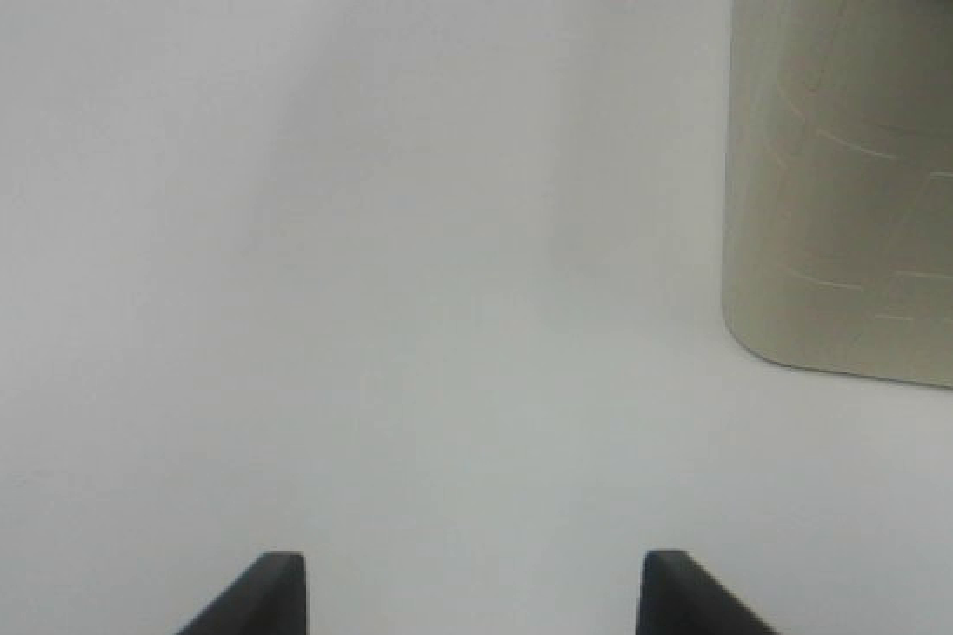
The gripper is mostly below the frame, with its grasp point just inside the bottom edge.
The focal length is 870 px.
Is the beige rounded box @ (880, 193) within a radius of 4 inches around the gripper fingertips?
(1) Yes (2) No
2
